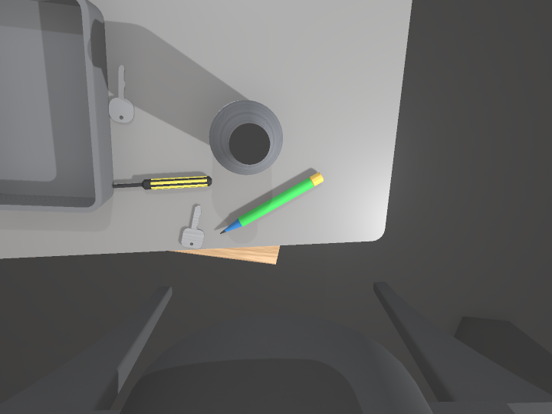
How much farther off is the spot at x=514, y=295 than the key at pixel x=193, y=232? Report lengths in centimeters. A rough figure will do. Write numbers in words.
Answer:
one hundred one centimetres
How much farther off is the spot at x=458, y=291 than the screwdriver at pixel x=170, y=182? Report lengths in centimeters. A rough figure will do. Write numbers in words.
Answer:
ninety-nine centimetres
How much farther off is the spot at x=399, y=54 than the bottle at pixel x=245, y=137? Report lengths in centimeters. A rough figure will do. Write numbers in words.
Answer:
twelve centimetres
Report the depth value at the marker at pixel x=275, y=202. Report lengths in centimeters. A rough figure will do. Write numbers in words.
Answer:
thirty-eight centimetres
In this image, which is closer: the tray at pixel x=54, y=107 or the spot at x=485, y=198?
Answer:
the tray at pixel x=54, y=107
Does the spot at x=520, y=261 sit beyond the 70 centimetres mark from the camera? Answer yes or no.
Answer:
yes
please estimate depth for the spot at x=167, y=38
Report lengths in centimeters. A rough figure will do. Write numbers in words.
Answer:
thirty-two centimetres
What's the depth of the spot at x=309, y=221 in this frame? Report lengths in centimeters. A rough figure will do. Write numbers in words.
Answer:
forty centimetres
